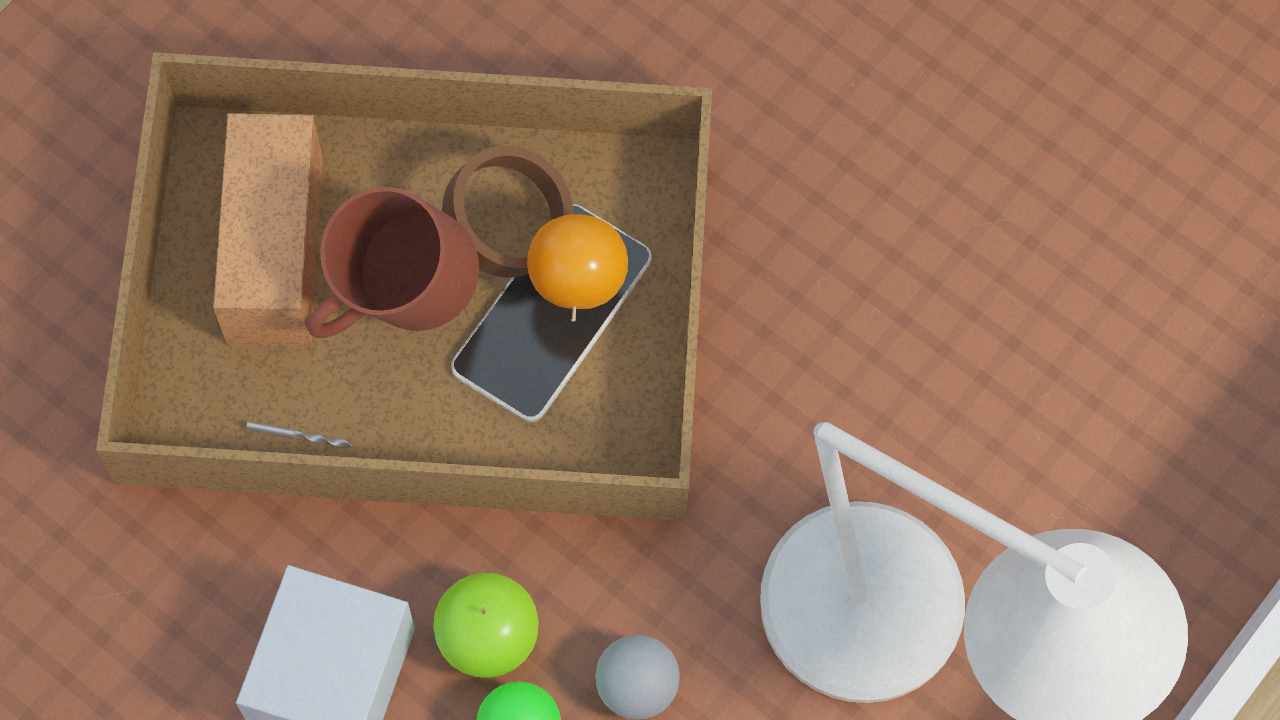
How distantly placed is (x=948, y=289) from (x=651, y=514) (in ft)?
0.912

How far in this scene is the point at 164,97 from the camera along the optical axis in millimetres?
1865

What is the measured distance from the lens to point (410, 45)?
1936 mm

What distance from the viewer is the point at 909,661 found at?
176.0 cm

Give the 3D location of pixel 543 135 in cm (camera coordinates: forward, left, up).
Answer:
(190.9, 7.1, 16.6)

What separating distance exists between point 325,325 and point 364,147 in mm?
181

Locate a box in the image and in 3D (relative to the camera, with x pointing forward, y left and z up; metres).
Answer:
(268,229), at (1.801, 0.259, 0.091)

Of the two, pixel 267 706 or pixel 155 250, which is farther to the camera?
pixel 155 250

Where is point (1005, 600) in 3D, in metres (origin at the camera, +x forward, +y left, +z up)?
(1.505, -0.213, -0.140)

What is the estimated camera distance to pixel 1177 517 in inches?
71.57

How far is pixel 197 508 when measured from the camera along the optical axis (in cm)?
180.8

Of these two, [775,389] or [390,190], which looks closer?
[390,190]

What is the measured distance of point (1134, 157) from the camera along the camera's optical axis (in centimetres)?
191.4

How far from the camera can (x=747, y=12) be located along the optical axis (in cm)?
195.1

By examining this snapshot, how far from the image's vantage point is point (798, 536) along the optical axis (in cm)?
179.0

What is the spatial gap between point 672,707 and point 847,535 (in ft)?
0.619

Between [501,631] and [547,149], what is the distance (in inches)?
15.16

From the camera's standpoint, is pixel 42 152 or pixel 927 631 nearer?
pixel 927 631
